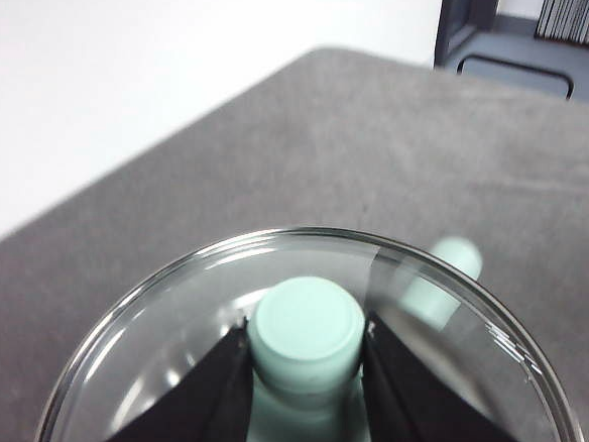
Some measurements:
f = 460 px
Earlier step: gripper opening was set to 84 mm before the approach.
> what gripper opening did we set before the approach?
84 mm
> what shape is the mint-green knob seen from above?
round
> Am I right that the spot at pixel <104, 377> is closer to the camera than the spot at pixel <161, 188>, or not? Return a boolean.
True
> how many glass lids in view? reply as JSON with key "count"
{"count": 1}
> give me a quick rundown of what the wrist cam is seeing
A clear glass lid with a mint-green knob fills the lower part of the view, with dark gripper fingers on either side of the knob. Another mint-green piece with a rounded end sticks out behind it over a grey-brown surface. There's a plain white area at the upper left.
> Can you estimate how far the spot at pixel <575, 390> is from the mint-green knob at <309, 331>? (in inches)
12.4 in
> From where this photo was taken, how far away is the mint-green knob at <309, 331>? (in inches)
4.3 in
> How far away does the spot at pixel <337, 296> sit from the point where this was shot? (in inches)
4.7 in
